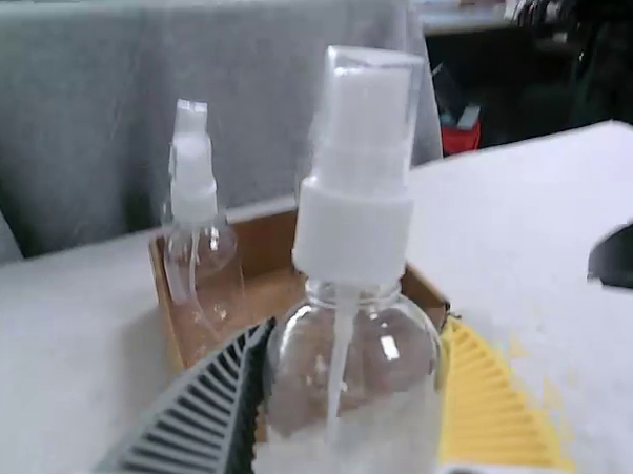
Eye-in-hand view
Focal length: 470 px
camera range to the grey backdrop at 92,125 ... 42.3 centimetres
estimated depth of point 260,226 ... 37.6 centimetres
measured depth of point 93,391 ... 31.0 centimetres
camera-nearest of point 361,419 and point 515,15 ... point 361,419
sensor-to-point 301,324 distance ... 10.4 centimetres
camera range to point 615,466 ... 23.7 centimetres
